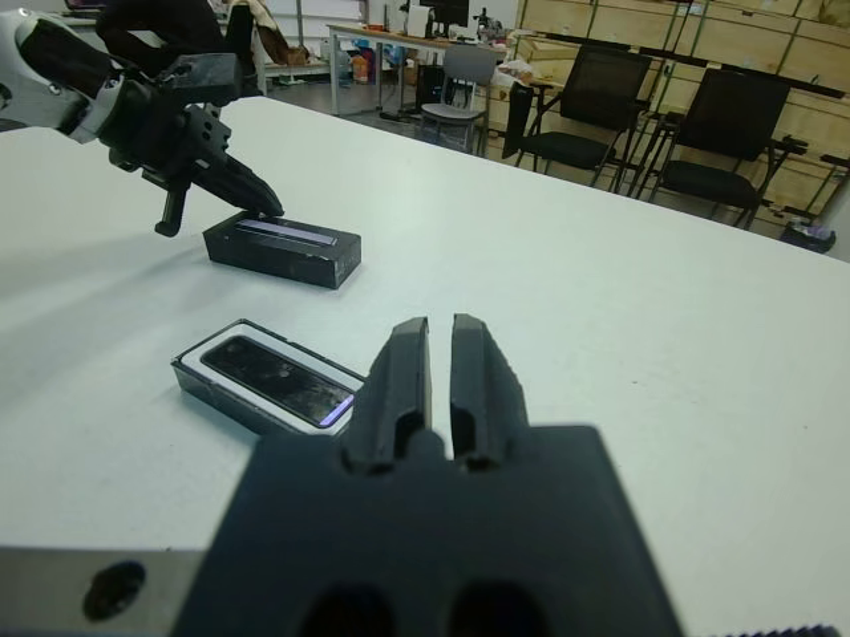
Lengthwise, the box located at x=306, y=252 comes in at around 12.6 cm.
